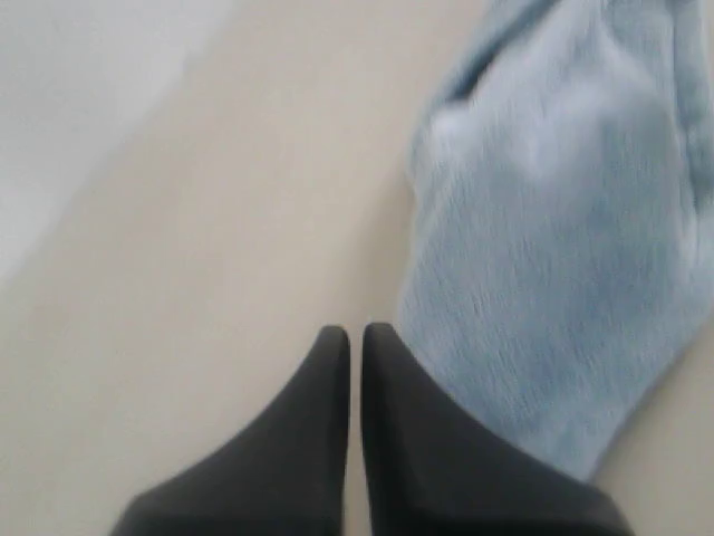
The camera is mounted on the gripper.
what depth is the point at (64, 168) at
In centimeters, please. 46.9 cm
Distance of the point at (105, 475) from the lens? In centimeters, please. 35.7 cm
I need to know which is nearer the camera, the point at (187, 243) or the point at (218, 468). The point at (218, 468)
Tell me how far into the scene the point at (44, 176) sits, measured from the camera. In centimeters, please. 46.2 cm
